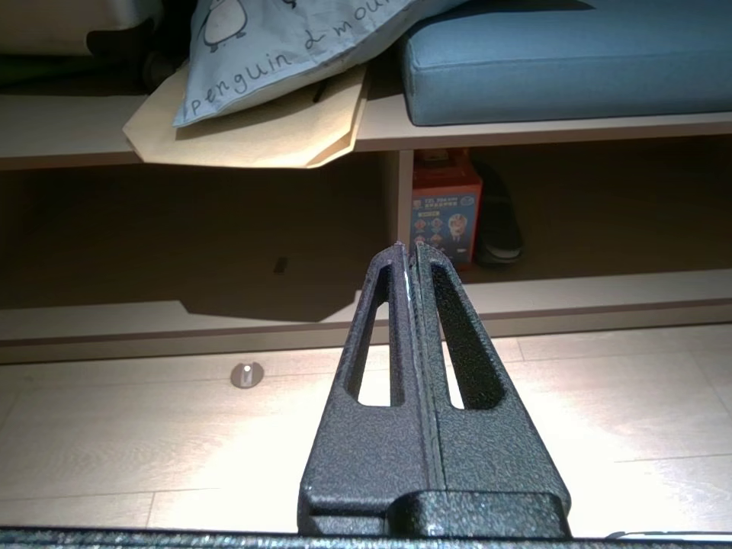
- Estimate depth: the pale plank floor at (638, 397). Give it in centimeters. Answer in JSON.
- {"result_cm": 84.6}
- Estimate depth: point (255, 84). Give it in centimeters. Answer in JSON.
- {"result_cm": 63.7}
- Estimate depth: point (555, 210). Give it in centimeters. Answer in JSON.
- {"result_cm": 108.6}
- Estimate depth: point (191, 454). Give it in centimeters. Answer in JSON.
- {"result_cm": 80.0}
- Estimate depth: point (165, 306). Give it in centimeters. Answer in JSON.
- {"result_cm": 92.5}
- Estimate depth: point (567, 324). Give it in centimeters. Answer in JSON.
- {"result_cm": 92.3}
